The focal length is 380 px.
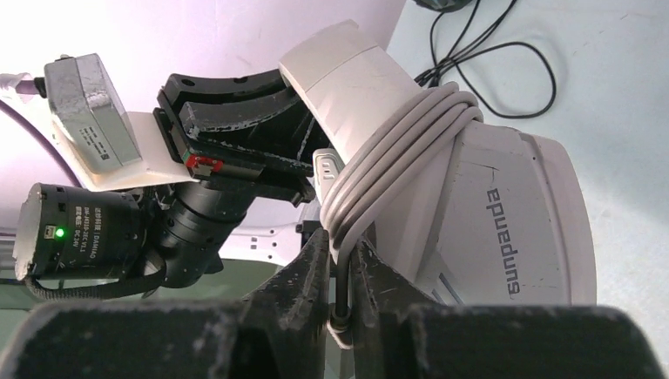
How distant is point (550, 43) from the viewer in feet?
1.281

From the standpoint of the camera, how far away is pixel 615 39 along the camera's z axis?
33.5 cm

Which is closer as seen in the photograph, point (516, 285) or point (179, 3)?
point (516, 285)

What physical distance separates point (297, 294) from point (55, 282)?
0.762ft

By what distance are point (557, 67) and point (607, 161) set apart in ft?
0.377

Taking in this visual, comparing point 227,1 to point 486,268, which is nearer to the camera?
point 486,268

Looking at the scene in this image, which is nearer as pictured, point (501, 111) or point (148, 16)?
point (501, 111)

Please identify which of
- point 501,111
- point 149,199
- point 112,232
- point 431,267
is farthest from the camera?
point 501,111

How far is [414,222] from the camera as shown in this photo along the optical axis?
0.404 ft

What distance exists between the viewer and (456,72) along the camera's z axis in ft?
1.664

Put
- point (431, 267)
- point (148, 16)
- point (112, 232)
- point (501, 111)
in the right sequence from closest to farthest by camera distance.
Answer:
point (431, 267), point (112, 232), point (501, 111), point (148, 16)

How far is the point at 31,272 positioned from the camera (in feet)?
0.683

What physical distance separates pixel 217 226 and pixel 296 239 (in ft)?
0.855

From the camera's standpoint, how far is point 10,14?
530 mm

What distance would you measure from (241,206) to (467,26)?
413 millimetres

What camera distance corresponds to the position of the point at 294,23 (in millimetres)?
665

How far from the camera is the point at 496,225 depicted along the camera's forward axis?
12.6 cm

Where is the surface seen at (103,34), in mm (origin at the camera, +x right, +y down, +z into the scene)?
(-356, -239, 577)

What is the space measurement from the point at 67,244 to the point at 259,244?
0.309 m

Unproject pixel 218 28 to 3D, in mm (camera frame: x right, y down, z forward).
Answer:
(-195, -270, 628)

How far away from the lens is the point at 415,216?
123mm

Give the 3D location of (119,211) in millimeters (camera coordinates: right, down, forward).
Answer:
(-138, 14, 241)

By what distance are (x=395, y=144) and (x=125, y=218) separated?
20.2 centimetres
